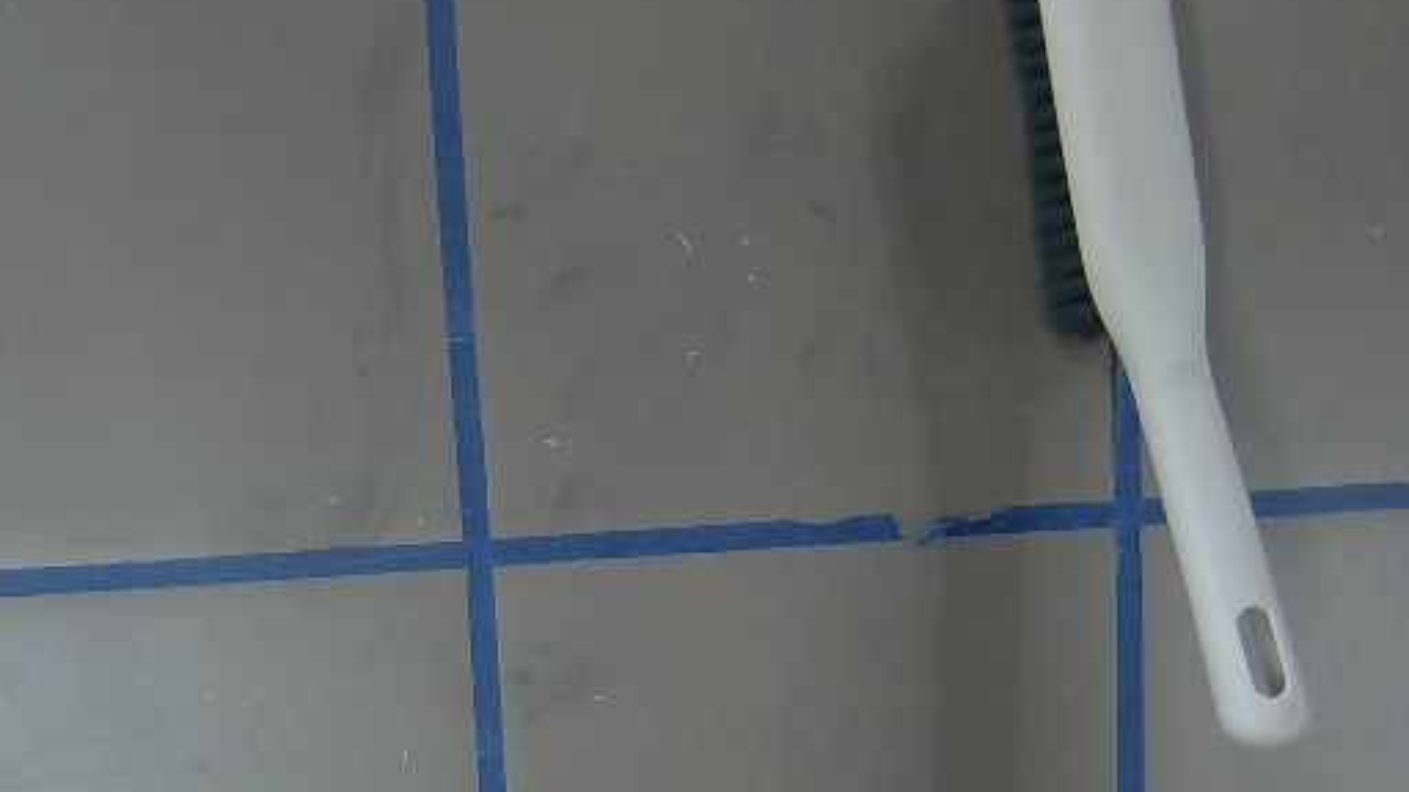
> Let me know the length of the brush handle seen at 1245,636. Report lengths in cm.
12.0 centimetres
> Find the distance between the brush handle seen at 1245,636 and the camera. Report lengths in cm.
39.0 centimetres
